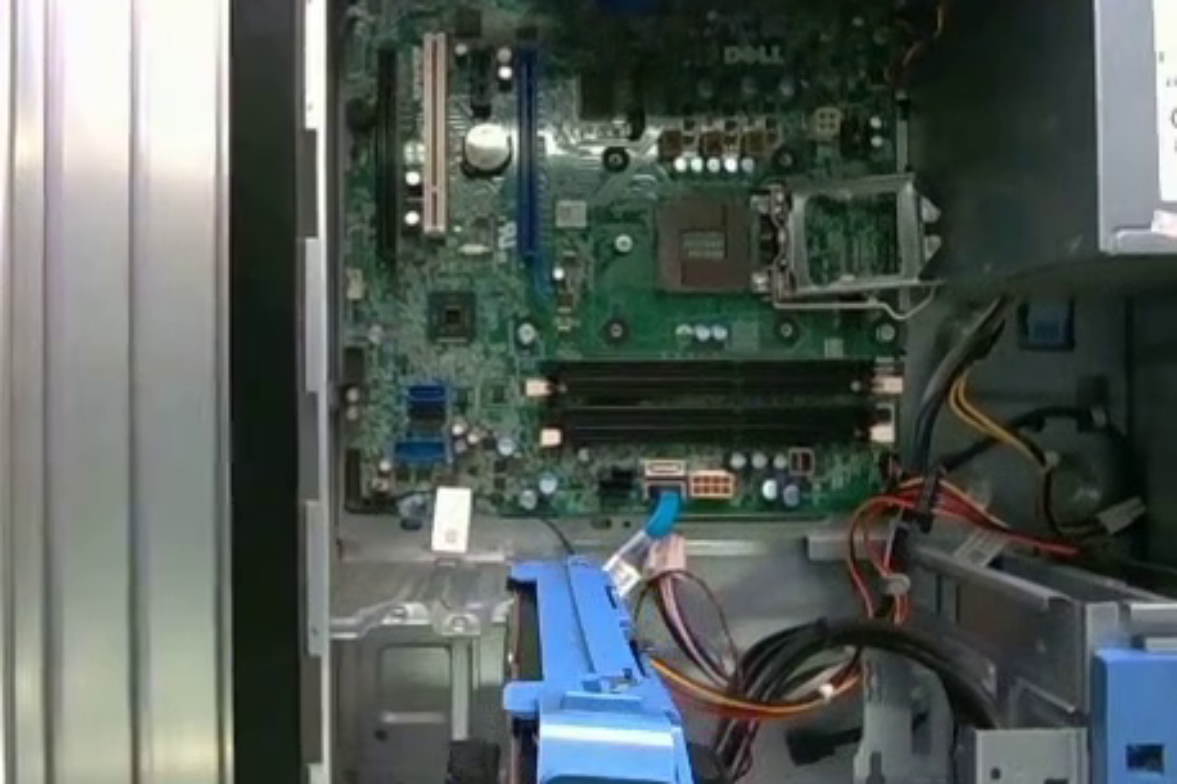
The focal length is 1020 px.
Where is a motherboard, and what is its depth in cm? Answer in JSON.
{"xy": [638, 232], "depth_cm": 44.7}
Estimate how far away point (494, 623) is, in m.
0.305
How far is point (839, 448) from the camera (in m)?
0.447
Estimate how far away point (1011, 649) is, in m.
0.347
